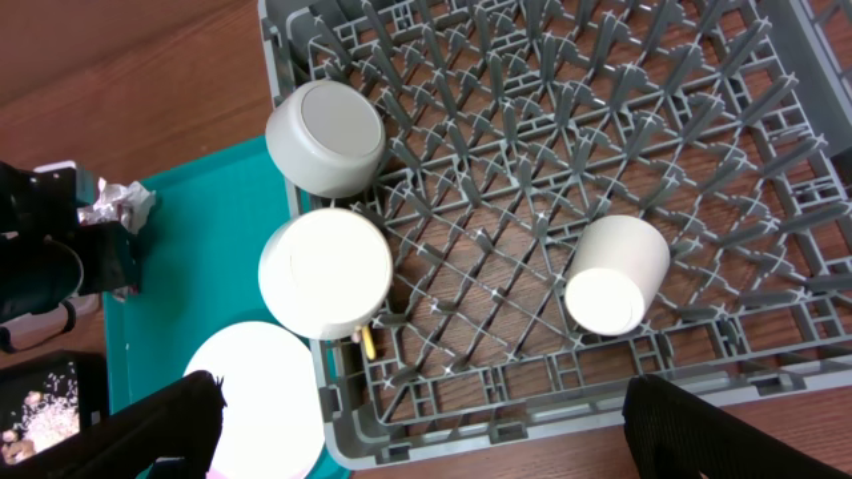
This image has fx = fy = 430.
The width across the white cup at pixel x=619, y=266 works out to 6.4 centimetres.
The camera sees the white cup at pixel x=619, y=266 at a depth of 31.1 centimetres.
